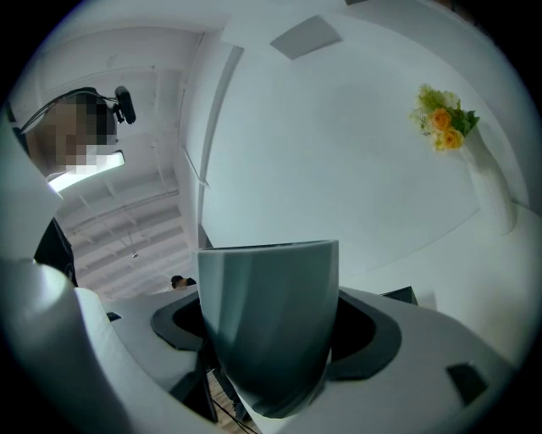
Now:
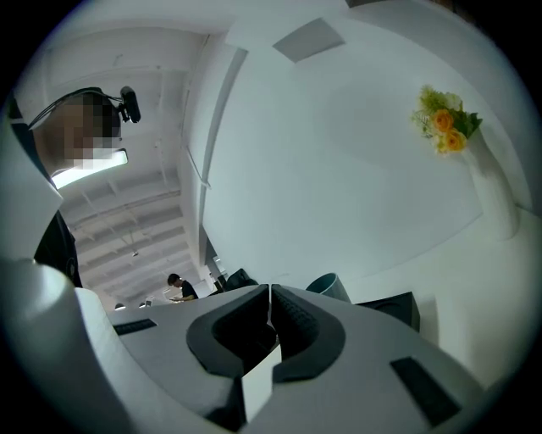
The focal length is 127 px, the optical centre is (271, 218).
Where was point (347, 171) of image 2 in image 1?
[346, 168]
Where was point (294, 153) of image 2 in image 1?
[293, 150]
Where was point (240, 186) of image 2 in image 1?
[239, 185]
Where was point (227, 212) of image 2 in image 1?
[226, 211]
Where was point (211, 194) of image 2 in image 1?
[209, 193]
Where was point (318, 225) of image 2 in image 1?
[318, 222]
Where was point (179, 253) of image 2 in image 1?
[179, 253]
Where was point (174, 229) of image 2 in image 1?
[172, 229]
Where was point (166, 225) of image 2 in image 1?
[165, 226]
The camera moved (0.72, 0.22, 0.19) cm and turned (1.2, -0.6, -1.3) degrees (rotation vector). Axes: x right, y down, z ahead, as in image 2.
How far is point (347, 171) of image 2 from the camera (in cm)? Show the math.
Match in image 1: (346, 168)
Lens distortion: too large to triangulate
Depth ≈ 38.4 cm
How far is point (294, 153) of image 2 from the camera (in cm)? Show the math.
Match in image 1: (293, 150)
Lens distortion: too large to triangulate
Depth ≈ 50.8 cm
